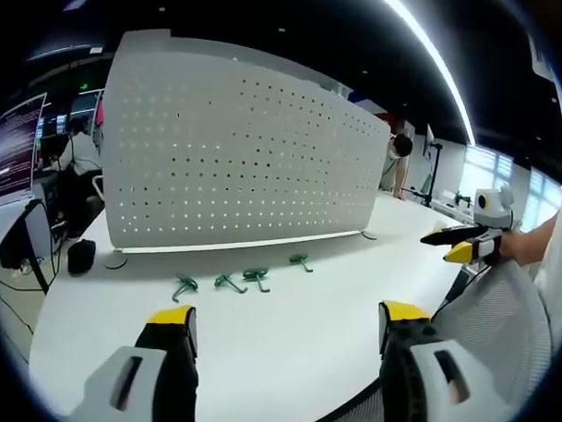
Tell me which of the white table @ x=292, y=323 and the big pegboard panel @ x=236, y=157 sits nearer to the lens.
the white table

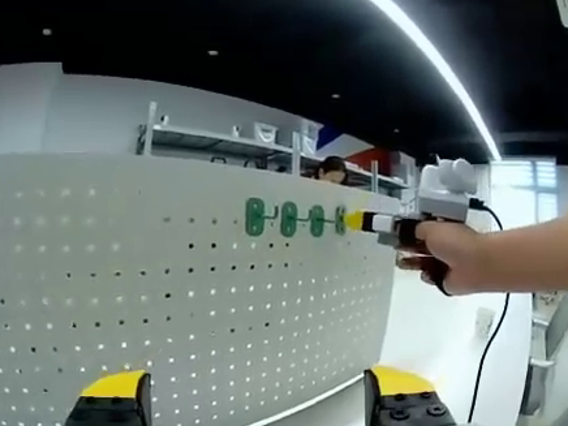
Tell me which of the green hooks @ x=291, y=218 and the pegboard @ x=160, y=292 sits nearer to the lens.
the pegboard

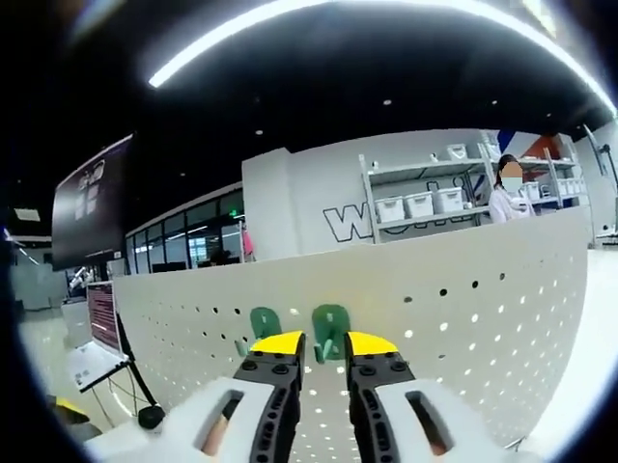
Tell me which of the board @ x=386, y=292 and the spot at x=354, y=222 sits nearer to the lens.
the board @ x=386, y=292

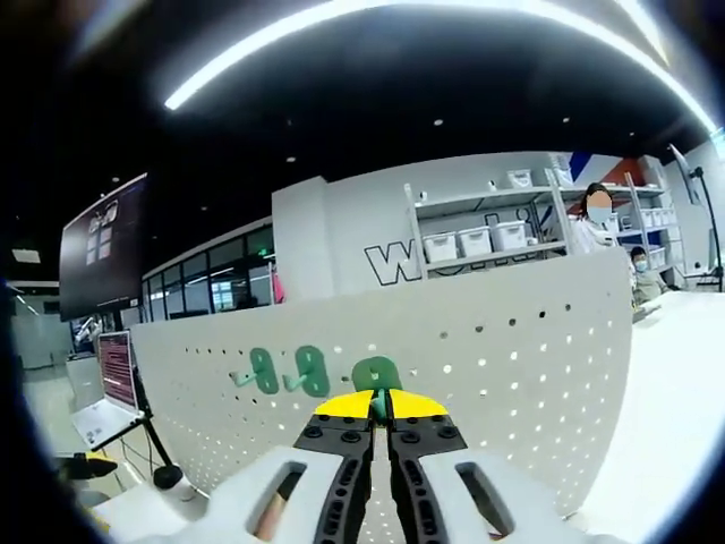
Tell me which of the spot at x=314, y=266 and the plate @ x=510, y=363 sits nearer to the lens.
the plate @ x=510, y=363

